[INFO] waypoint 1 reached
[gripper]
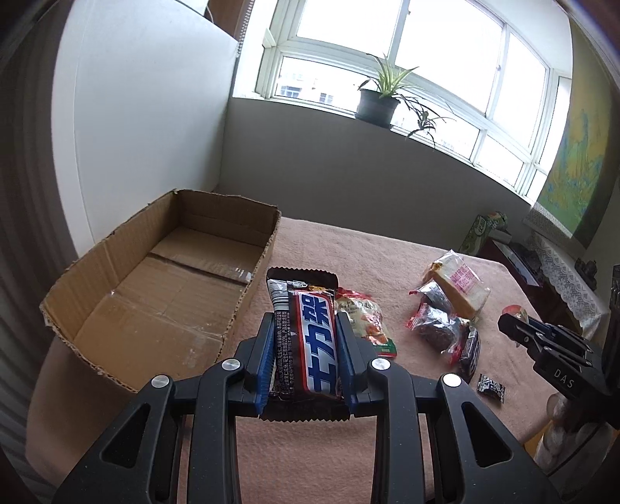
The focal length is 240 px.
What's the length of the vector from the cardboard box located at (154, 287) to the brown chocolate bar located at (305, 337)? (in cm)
About 22 centimeters.
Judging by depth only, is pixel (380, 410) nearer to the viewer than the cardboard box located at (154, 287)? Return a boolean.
True
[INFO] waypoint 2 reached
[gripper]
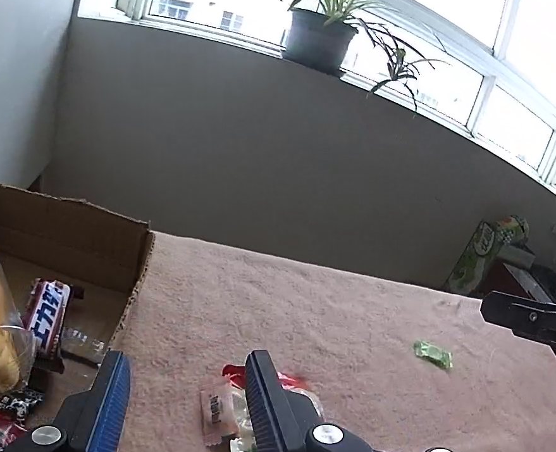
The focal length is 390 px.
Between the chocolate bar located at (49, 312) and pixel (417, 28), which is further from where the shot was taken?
Pixel (417, 28).
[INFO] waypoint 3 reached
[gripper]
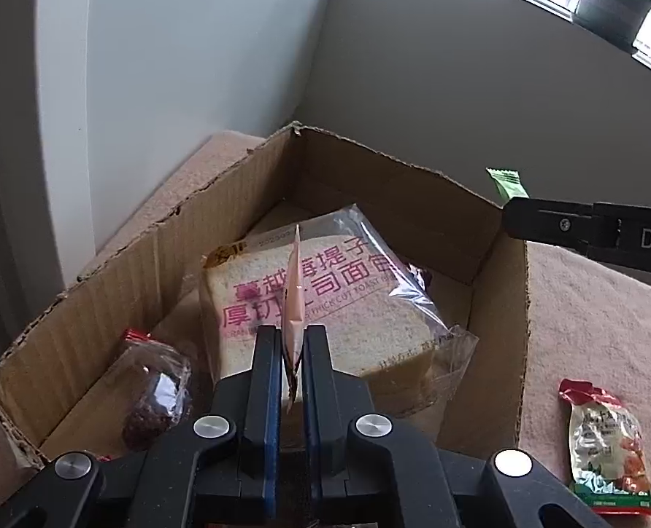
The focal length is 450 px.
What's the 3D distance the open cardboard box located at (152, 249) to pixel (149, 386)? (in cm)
About 6 centimeters.
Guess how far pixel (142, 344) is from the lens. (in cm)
About 19 centimeters.
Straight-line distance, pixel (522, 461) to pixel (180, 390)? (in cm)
About 13 centimeters.
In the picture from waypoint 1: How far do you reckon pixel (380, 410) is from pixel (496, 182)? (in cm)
About 118 centimeters.
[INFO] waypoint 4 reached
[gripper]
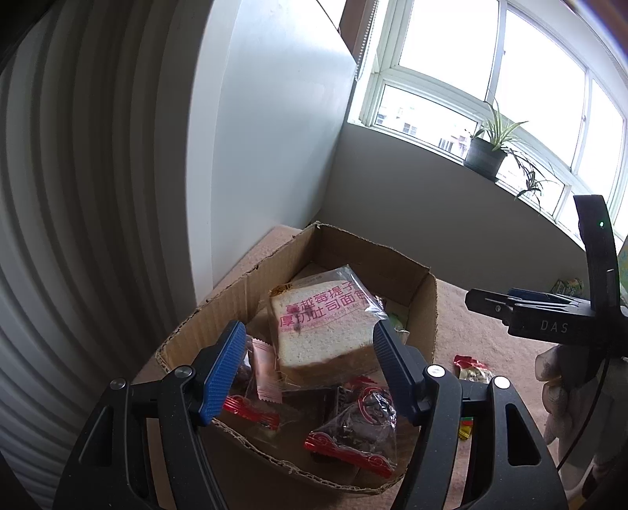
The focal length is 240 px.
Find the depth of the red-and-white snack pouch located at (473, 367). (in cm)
About 22 centimeters.
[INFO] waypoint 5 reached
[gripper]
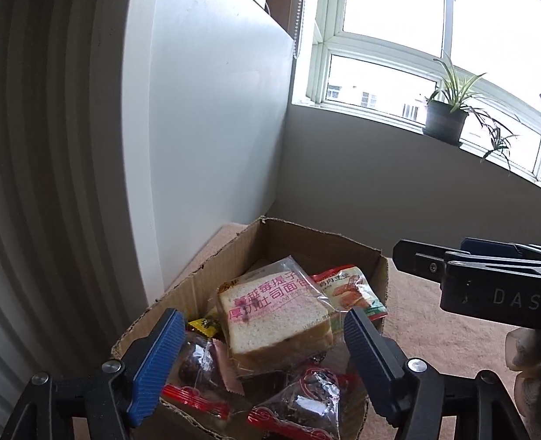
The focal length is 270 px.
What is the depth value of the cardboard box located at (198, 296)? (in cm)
About 25 centimeters.
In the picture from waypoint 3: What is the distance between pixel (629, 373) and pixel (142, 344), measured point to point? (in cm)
About 34 centimeters.
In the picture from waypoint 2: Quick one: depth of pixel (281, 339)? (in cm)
About 31 centimeters.
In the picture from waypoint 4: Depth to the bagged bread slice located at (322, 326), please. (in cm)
About 18 centimeters.
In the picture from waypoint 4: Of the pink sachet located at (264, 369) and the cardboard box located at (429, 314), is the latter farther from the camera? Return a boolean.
True
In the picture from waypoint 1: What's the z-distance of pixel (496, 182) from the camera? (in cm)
About 79 centimeters.
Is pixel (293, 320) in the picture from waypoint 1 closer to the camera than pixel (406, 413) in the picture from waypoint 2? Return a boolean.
True
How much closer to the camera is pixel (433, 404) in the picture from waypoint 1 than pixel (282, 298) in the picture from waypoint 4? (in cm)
16 centimeters.
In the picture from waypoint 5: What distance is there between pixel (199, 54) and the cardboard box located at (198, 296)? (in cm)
About 27 centimeters.
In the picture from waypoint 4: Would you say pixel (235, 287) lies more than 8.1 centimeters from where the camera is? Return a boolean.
True
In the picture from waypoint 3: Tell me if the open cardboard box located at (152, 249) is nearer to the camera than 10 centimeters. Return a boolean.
False
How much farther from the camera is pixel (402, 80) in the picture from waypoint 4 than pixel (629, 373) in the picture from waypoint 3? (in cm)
77 centimeters.
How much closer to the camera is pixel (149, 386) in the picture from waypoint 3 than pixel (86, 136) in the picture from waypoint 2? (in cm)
56 centimeters.
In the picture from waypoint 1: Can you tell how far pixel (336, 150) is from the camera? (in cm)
About 75 centimeters.
